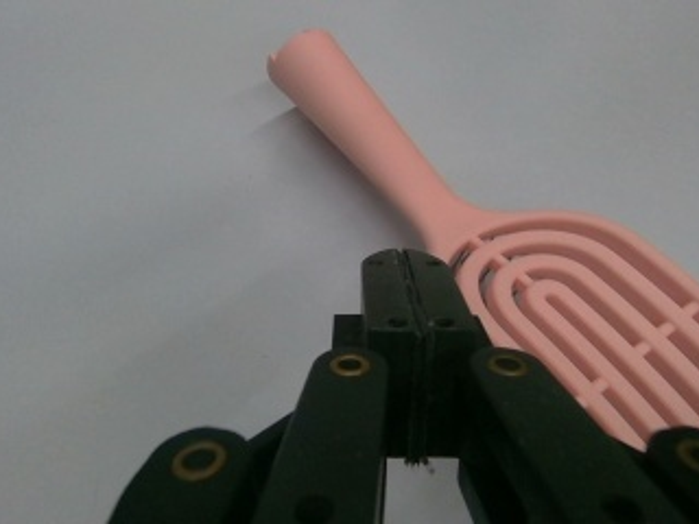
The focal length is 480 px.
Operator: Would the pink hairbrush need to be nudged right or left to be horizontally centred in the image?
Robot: Left
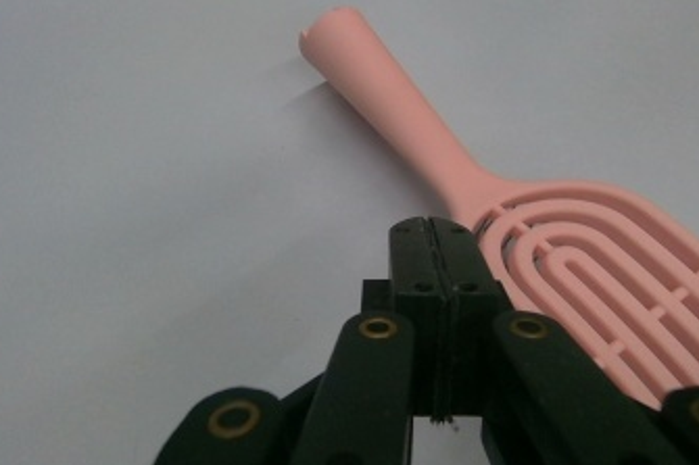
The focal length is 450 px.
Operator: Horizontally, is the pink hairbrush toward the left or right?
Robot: Right
